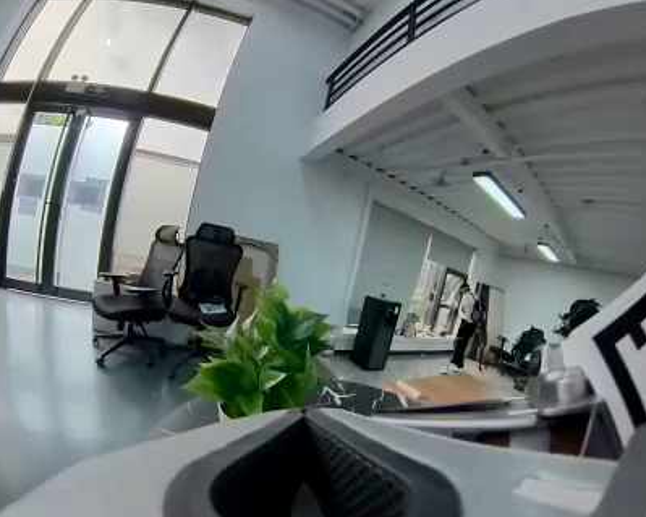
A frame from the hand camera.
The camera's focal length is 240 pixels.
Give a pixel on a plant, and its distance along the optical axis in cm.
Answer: (264, 352), 37 cm
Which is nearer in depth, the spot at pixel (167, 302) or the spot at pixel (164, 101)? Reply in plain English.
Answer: I'd say the spot at pixel (167, 302).
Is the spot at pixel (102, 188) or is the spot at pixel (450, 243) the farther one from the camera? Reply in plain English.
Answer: The spot at pixel (450, 243), I'd say.
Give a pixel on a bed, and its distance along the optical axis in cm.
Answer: The camera can't see the bed from here.
